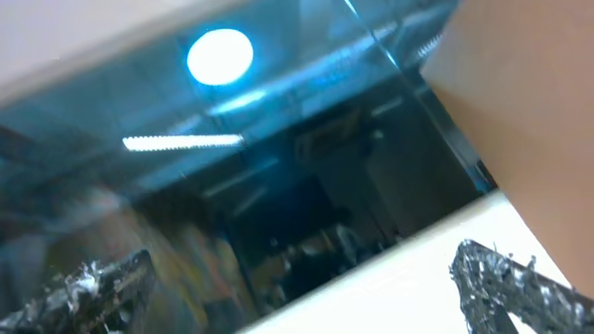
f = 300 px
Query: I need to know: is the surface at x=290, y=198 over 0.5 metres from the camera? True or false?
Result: True
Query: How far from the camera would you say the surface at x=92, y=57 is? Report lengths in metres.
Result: Approx. 1.52 metres
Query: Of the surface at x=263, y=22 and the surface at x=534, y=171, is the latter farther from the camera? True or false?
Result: False
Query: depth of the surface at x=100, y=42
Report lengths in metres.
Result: Approx. 1.48 metres
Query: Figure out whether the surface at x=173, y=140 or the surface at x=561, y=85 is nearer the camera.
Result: The surface at x=561, y=85
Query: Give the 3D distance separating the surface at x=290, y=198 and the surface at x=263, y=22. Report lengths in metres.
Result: Approx. 1.35 metres
